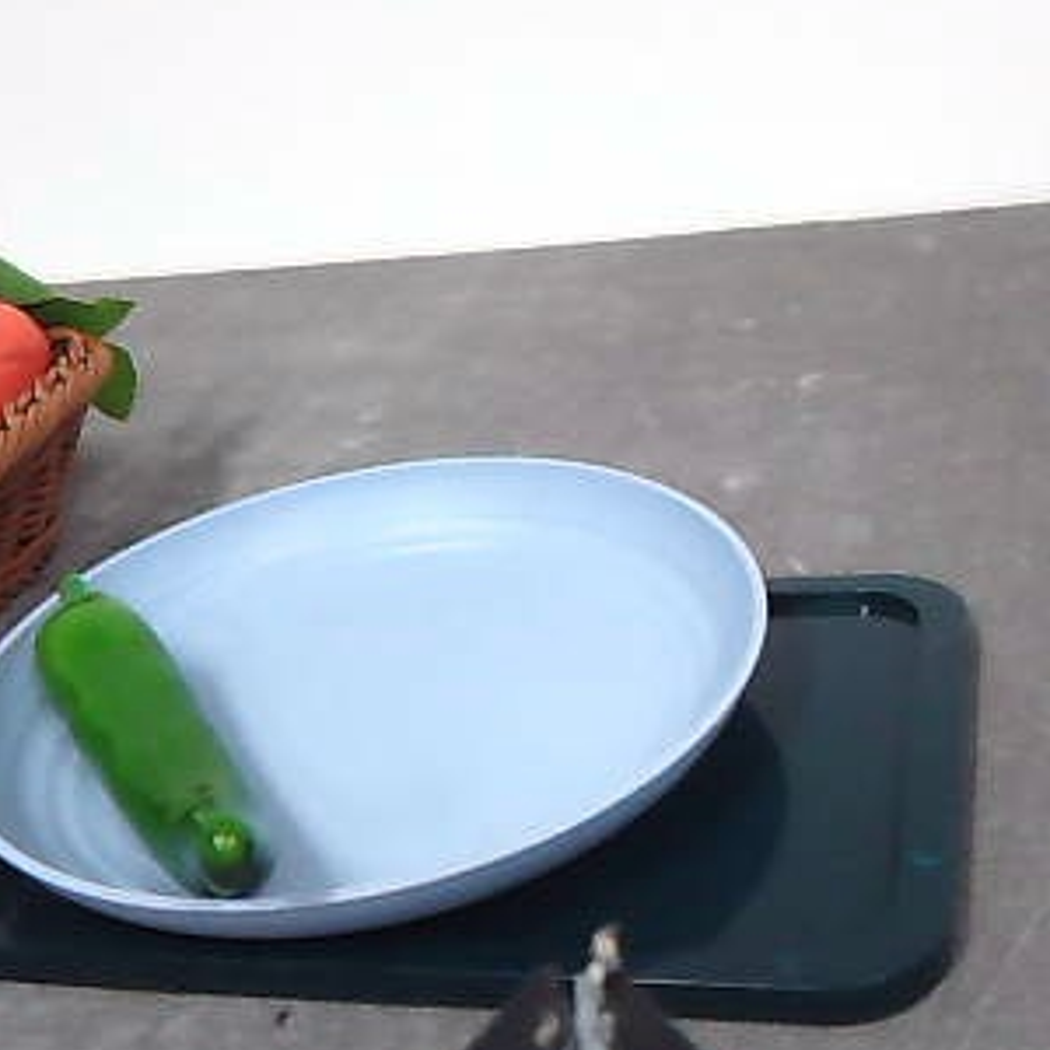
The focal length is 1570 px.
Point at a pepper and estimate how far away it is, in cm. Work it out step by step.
Location: (148, 736)
Edges: (100, 770), (202, 709)
Size in the image = √((202 - 100)² + (770 - 709)²) = 119 px
Real size ≈ 2.7 cm
Distance from the camera = focal length · real size / size in the image = 1570 · 2.7 / 119 = 35.6 cm
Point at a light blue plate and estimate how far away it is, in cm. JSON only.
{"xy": [586, 621], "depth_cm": 42.1}
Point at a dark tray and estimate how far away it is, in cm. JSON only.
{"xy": [848, 820], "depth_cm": 34.6}
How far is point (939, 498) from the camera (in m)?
0.477
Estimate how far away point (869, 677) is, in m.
0.394
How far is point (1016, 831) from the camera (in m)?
0.341
